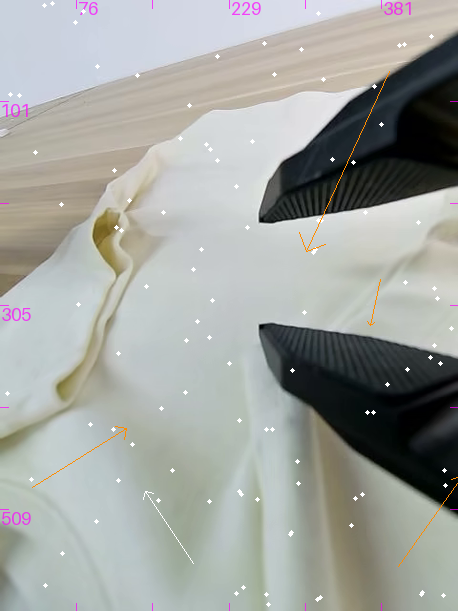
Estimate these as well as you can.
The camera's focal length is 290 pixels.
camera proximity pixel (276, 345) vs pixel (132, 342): pixel (276, 345)
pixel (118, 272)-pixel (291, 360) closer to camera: pixel (291, 360)
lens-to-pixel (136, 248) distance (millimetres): 218
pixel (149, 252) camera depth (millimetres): 210
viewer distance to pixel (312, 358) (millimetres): 66
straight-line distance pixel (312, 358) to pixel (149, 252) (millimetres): 174
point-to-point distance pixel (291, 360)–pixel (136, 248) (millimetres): 184
